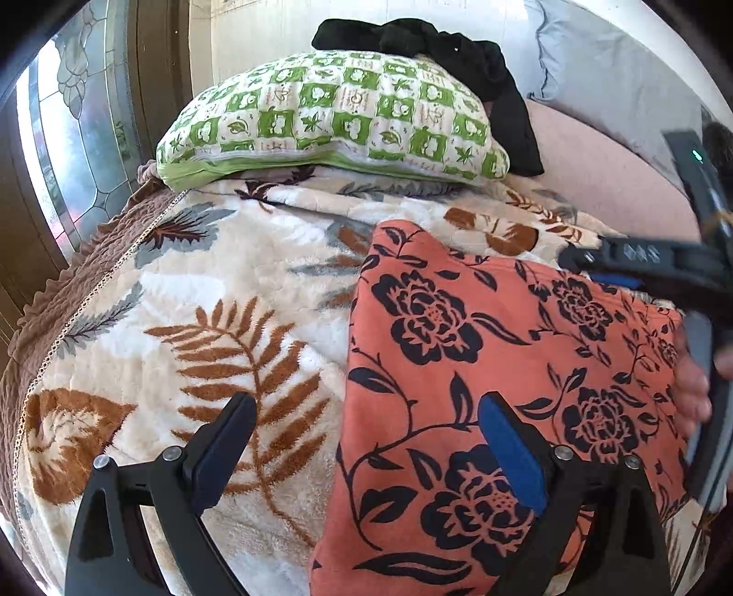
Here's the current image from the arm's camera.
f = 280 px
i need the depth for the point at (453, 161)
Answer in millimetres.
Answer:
Roughly 303 mm
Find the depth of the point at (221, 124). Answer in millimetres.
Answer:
Roughly 252 mm
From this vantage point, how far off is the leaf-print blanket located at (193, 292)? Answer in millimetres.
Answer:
Roughly 219 mm
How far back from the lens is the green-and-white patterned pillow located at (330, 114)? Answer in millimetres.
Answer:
Roughly 268 mm
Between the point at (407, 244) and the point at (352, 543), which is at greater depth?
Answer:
The point at (407, 244)
